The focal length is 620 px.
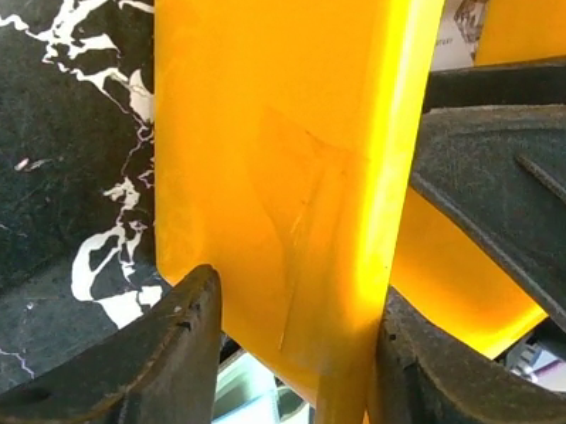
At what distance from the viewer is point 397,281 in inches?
7.37

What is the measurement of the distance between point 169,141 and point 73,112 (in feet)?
0.073

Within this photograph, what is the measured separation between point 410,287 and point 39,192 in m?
0.108

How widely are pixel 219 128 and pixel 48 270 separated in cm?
6.2

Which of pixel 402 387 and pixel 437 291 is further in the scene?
pixel 437 291

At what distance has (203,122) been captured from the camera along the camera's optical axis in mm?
129

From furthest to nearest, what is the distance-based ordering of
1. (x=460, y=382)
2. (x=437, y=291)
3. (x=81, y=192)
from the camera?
(x=437, y=291) → (x=81, y=192) → (x=460, y=382)

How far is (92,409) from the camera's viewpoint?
6.2cm

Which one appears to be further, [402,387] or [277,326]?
[277,326]

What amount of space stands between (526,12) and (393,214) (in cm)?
15.9

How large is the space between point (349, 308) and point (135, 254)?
0.273ft

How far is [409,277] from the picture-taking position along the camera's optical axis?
189 millimetres

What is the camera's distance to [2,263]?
0.473ft

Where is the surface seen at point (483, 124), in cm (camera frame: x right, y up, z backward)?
(4.9, 2.1, -14.8)

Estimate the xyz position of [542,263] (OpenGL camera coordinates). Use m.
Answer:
(0.067, -0.013, -0.156)

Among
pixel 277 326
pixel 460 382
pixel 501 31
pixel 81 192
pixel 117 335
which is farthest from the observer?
pixel 501 31

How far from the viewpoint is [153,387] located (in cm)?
7.5

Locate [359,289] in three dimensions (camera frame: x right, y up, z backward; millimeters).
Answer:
(13, -13, -104)

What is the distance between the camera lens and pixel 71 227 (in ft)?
0.502

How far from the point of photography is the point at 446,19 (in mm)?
213

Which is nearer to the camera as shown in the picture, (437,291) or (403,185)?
(403,185)

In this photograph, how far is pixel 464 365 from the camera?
0.084 m
